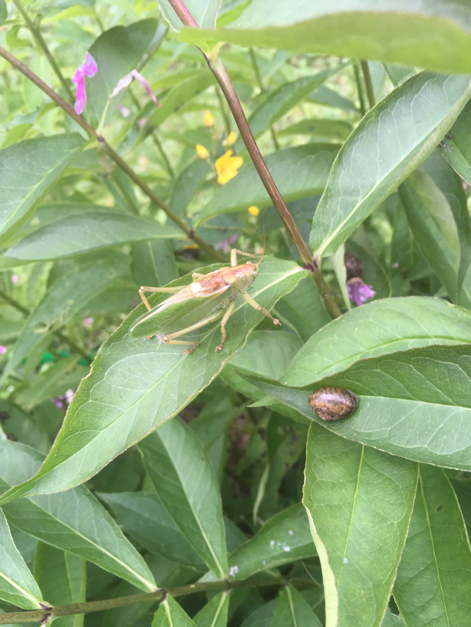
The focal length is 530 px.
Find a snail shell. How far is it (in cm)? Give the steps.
Position in the image: (333, 402)
Edges: (309, 402), (357, 404)
Apparent span = √((357 - 309)² + (404 - 402)²) = 48 px
Real span ≈ 1.3 cm
Depth = focal length × real span / apparent span = 530 × 1.3 / 48 = 14.4 cm
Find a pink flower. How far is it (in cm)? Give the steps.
Position in the image: (80, 81)
Edges: (76, 112), (89, 53)
Apparent span = √((89 - 76)² + (112 - 53)²) = 60 px
Real span ≈ 2.5 cm
Depth = focal length × real span / apparent span = 530 × 2.5 / 60 = 22.1 cm
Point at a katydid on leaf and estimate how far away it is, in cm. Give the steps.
Position in the image: (198, 303)
Edges: (132, 336), (262, 257)
Apparent span = √((262 - 132)² + (336 - 257)²) = 152 px
Real span ≈ 5.3 cm
Depth = focal length × real span / apparent span = 530 × 5.3 / 152 = 18.5 cm
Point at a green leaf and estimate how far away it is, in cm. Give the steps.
Position in the image: (88, 235)
Edges: (7, 251), (179, 229)
Apparent span = √((179 - 7)² + (251 - 229)²) = 173 px
Real span ≈ 6.9 cm
Depth = focal length × real span / apparent span = 530 × 6.9 / 173 = 21.1 cm
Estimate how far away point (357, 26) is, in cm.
9.4
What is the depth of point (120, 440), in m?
0.143
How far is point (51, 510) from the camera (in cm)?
18.1
